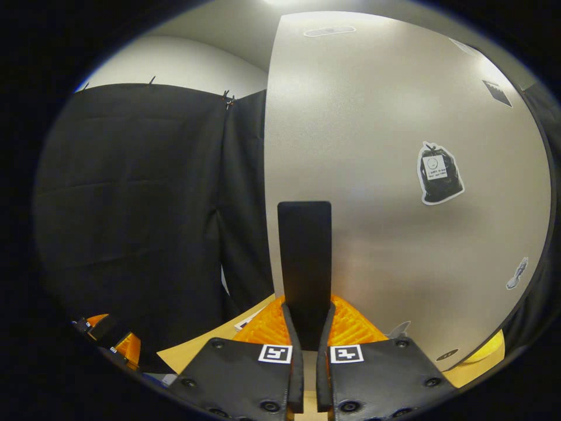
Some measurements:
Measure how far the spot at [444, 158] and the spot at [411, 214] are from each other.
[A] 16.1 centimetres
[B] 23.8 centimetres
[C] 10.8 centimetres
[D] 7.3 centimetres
[D] 7.3 centimetres
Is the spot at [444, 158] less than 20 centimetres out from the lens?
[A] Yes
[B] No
[A] Yes
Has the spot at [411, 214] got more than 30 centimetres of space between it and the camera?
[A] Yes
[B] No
[B] No
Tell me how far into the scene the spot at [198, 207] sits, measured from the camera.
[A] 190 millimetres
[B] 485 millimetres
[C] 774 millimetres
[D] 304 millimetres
[C] 774 millimetres
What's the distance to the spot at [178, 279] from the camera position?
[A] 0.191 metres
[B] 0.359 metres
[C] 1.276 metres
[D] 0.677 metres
[D] 0.677 metres
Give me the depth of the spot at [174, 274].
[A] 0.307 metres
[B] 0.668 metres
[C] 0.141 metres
[B] 0.668 metres
